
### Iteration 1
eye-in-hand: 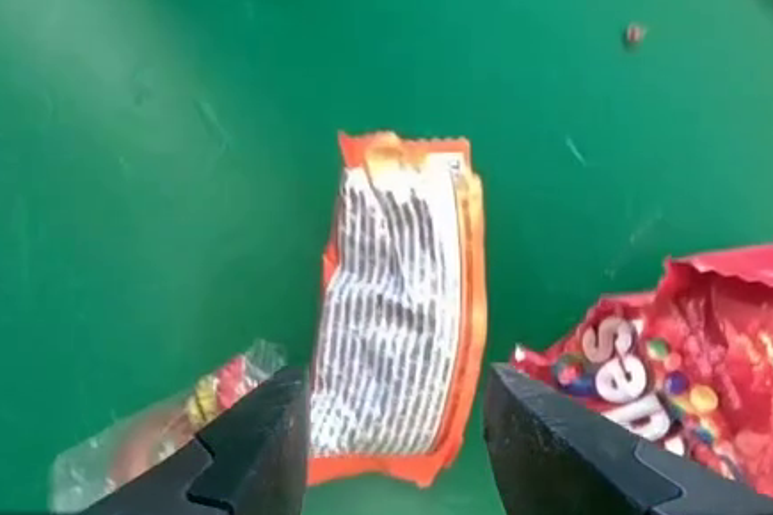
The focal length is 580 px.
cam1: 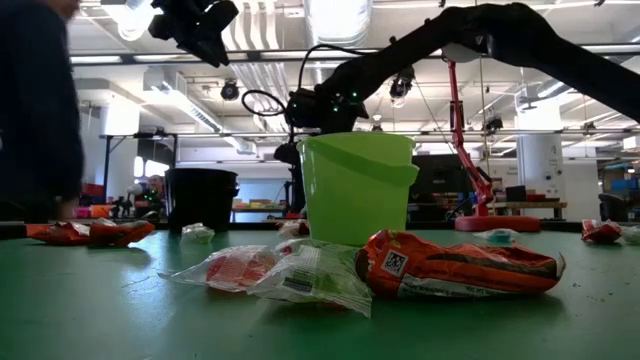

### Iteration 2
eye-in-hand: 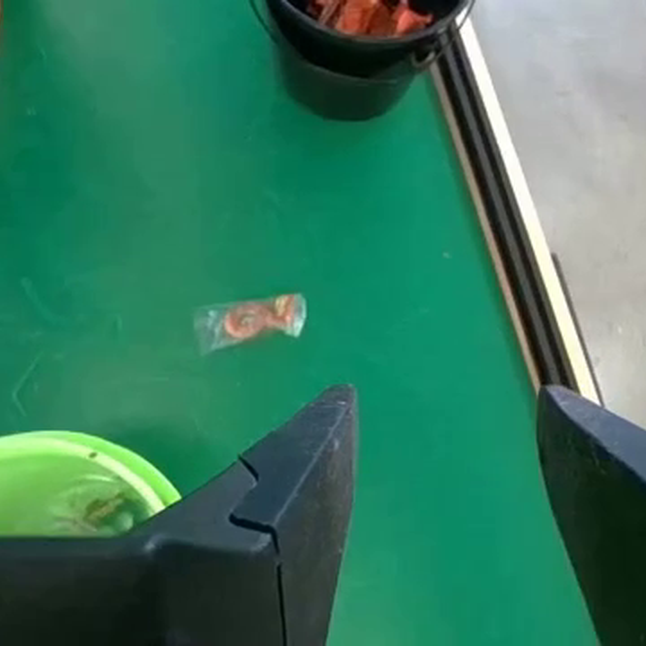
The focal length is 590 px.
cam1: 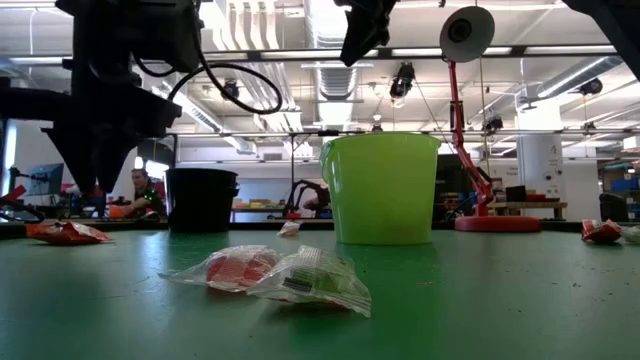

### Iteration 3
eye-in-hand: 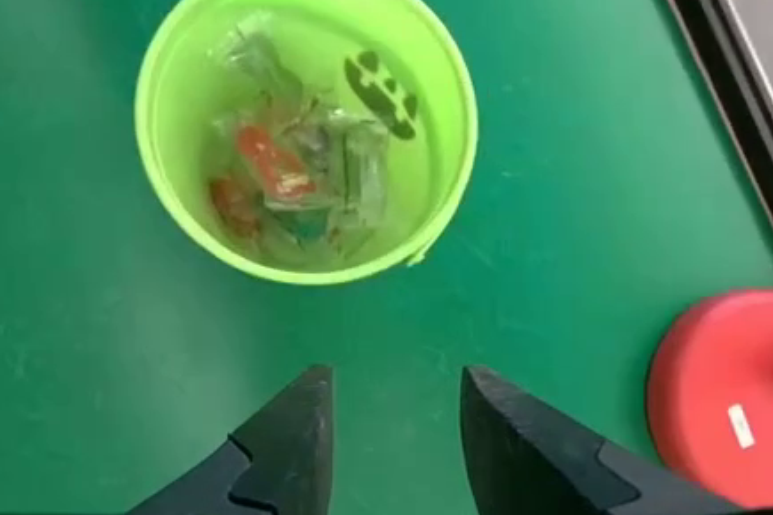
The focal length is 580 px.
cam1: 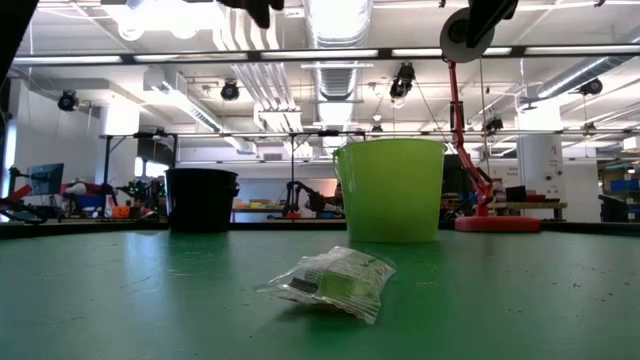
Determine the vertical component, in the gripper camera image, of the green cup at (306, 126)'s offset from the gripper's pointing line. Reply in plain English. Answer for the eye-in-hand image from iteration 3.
Jog 3.3 centimeters up.

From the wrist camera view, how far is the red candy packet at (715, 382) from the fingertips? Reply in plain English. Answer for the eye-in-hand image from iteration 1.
About 6.6 centimeters from the red candy packet at (715, 382).

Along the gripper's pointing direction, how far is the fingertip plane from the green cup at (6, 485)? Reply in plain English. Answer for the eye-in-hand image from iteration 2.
The green cup at (6, 485): 15.3 centimeters.

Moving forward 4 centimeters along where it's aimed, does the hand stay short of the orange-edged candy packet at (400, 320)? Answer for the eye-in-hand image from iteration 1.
nope

